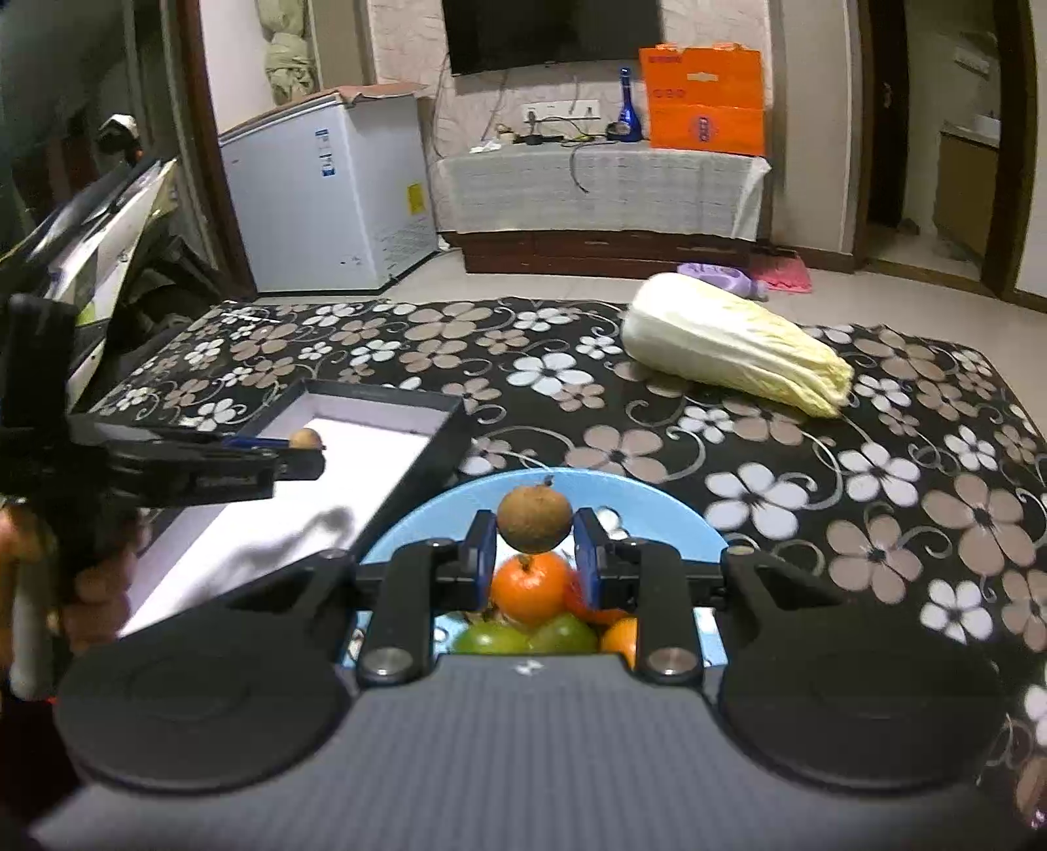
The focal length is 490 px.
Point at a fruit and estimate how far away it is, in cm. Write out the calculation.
Position in the image: (536, 515)
Edge pixels: (523, 486), (546, 551)
Size in the image = sqrt((546 - 523)**2 + (551 - 486)**2) = 69 px
Actual size ~ 2.1 cm
Depth = focal length * actual size / size in the image = 490 * 2.1 / 69 = 14.9 cm
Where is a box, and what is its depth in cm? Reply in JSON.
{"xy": [703, 93], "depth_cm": 130.1}
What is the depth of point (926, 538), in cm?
23.7
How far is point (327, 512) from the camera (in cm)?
32.3
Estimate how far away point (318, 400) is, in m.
0.413
